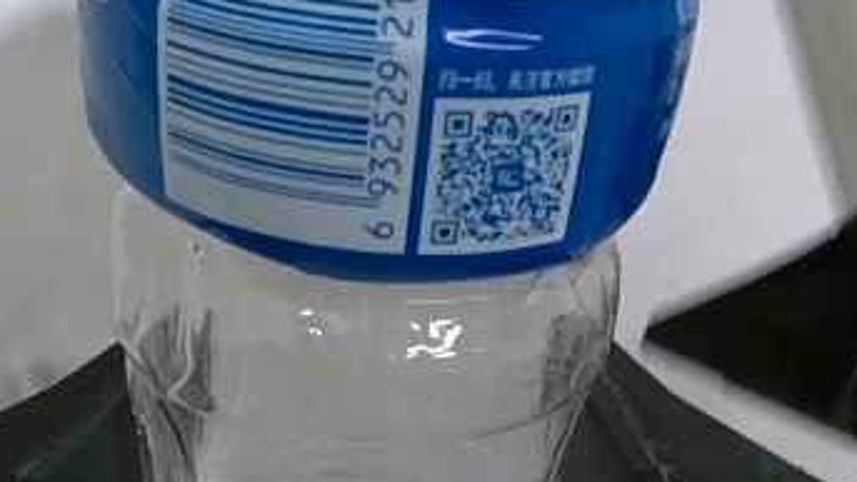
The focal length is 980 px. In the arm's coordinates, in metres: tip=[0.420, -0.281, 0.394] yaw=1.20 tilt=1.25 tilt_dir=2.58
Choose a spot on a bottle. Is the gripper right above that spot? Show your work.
Bottle: at (378, 216)
Where the gripper would land: (16, 469)
Error right in the picture ≈ -0.032 m, after correcting for the viewing angle (in raw pixels, the point is right of the landing spot)
Error up in the picture ≈ -0.005 m, after correcting for the viewing angle (in raw pixels, the point is above the landing spot)
Picture right, in the arm's axes = (cos(yaw), sin(yaw)) = (cos(1.20), sin(1.20)) = (0.362, 0.932)
Picture up, in the arm's axes = (-sin(yaw), cos(yaw)) = (-0.932, 0.362)
Move = error right * picture right + error up * picture up = -0.032 * (0.362, 0.932) + (-0.005) * (-0.932, 0.362) = (-0.007, -0.032) m
New position = tip + move = (0.420, -0.281) + (-0.007, -0.032) = (0.413, -0.313) m
Length of the move = sqrt((-0.007)^2 + (-0.032)^2) = 0.033 m
Lined up (within 0.02 m)? 0.033 >= 0.02, so no
